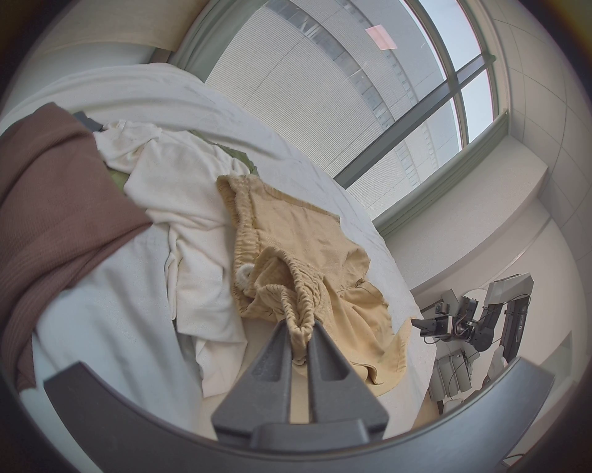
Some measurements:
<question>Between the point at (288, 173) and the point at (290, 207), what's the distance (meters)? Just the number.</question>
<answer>0.228</answer>
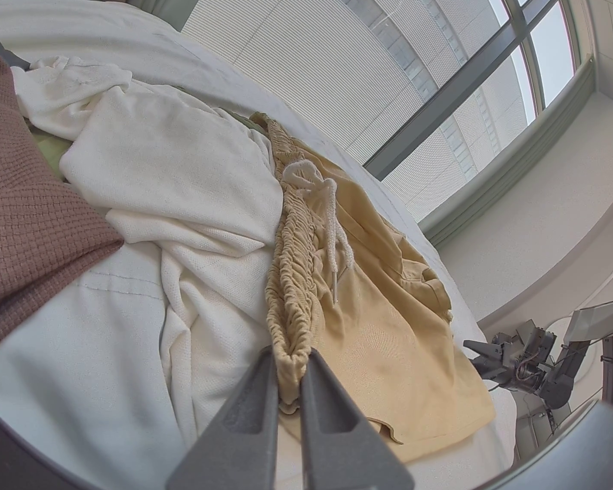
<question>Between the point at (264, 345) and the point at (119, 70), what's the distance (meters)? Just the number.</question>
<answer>0.222</answer>
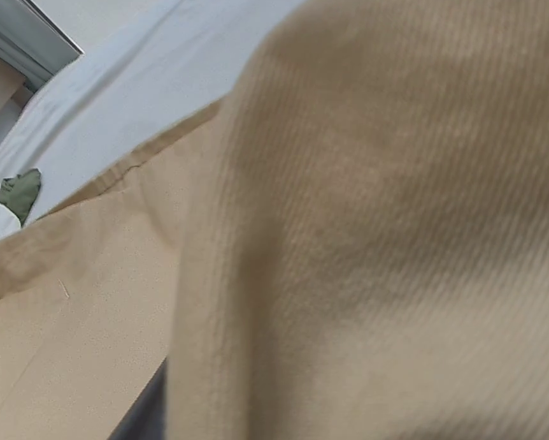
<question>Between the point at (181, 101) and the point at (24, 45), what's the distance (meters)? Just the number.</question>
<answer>1.156</answer>
